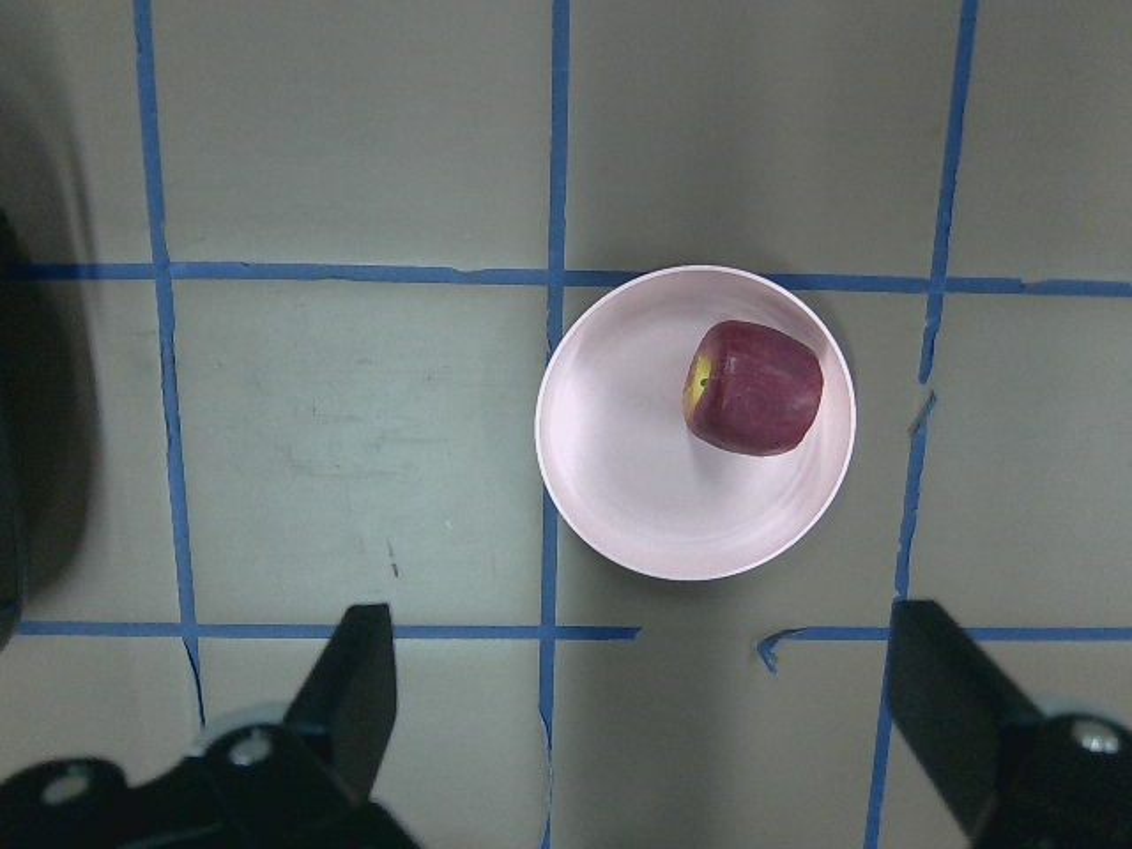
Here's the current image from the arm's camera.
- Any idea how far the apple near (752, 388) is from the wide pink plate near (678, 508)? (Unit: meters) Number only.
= 0.121
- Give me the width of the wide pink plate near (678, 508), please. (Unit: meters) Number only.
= 0.197
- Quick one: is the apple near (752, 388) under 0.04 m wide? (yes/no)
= No.
